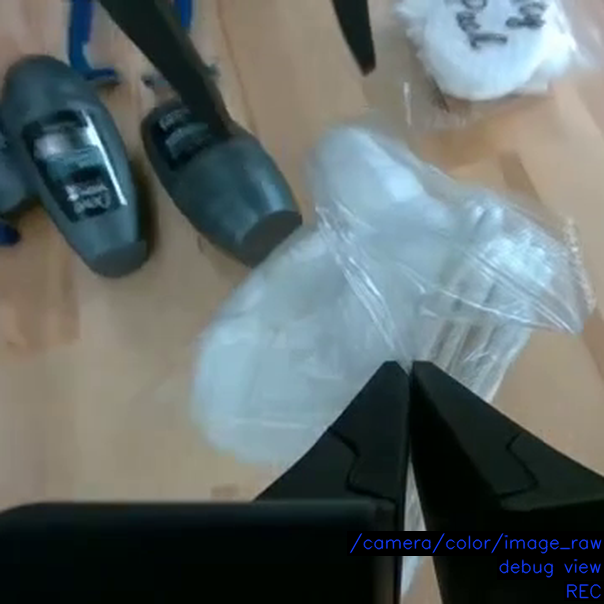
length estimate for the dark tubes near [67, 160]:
5 inches
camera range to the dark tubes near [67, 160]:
9 inches
